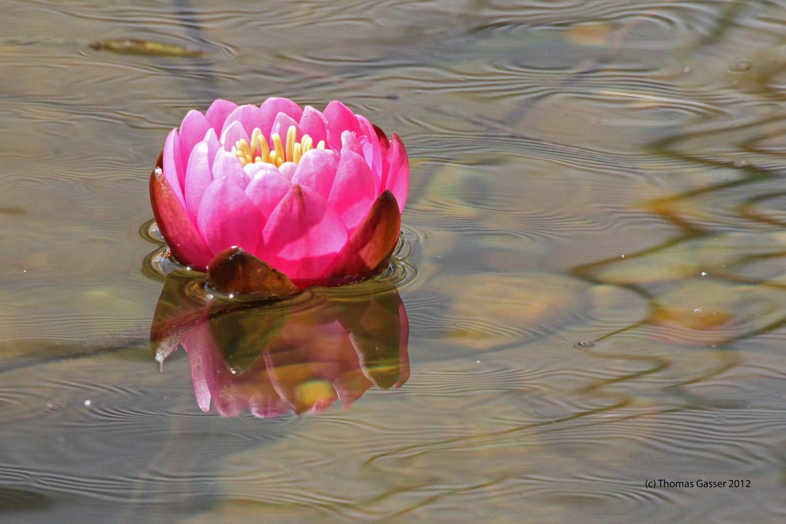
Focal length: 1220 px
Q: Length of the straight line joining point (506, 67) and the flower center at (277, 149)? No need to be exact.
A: approximately 22 cm
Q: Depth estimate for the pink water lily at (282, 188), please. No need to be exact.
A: approximately 48 cm
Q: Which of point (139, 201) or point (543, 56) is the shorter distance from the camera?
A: point (139, 201)
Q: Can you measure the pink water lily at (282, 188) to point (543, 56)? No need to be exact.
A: approximately 28 cm
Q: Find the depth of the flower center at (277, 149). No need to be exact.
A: approximately 51 cm
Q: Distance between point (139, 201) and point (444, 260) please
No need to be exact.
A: approximately 14 cm
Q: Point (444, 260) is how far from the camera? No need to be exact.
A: approximately 52 cm
